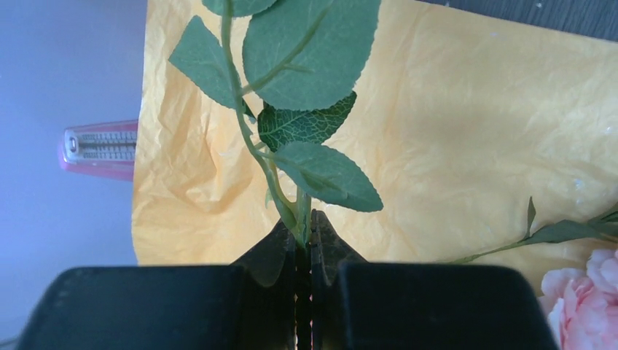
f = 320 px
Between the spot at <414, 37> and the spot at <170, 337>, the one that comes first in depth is the spot at <170, 337>.
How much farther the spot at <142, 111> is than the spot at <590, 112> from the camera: 6.0 inches.
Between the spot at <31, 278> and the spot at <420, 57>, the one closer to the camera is the spot at <420, 57>.
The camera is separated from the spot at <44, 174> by 21.1 inches.
